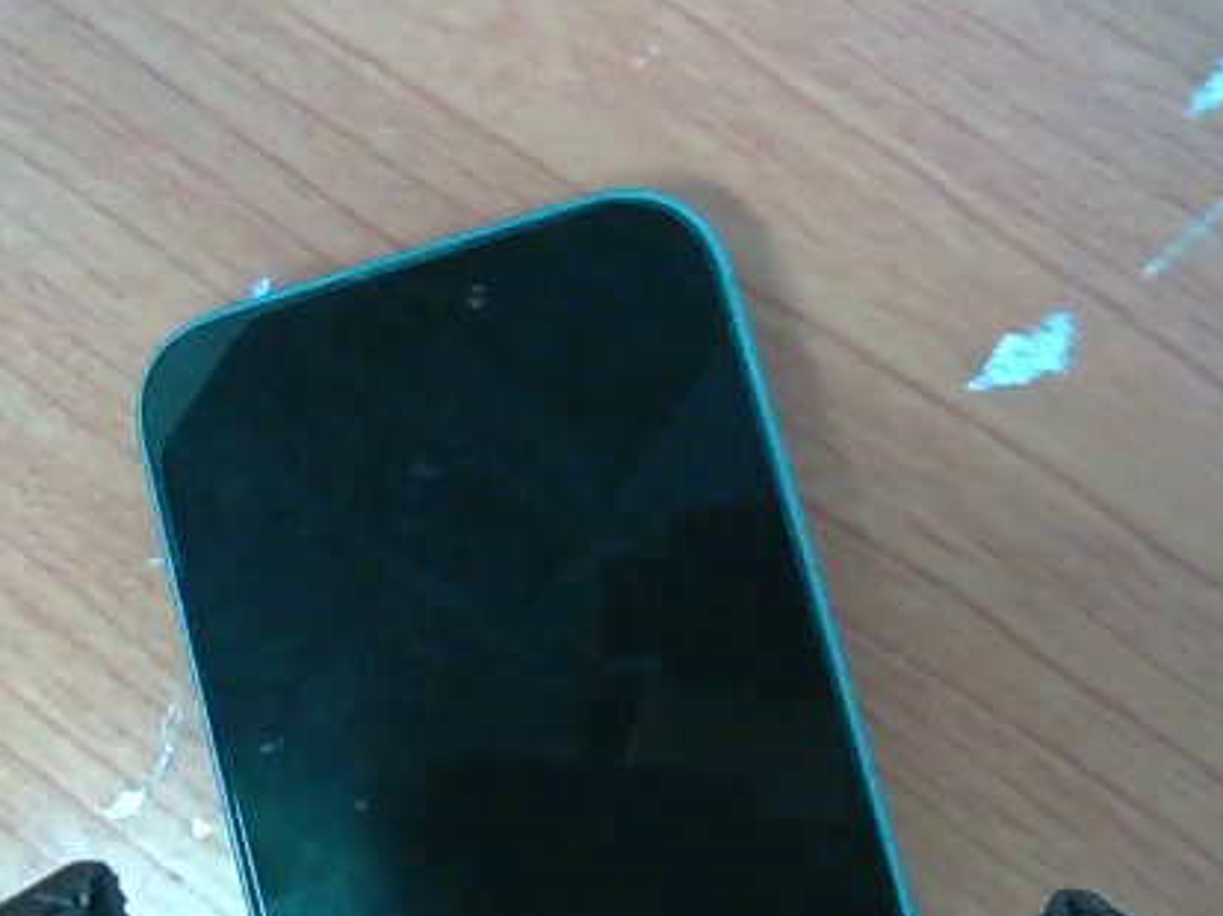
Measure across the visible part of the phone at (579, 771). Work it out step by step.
Actual size: about 6.9 cm
Edge pixels: (242, 856), (852, 704)
Apparent size = sqrt((852 - 242)^2 + (856 - 704)^2) = 629 px
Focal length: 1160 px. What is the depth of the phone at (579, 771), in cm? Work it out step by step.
Distance = focal length * actual size / apparent size = 1160 * 6.9 / 629 = 12.7 cm
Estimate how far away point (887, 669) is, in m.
0.132
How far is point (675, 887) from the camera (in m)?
0.123
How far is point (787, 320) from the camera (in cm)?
13.7
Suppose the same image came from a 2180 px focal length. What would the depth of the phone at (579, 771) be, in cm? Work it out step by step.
Distance = focal length * actual size / apparent size = 2180 * 6.9 / 629 = 23.9 cm
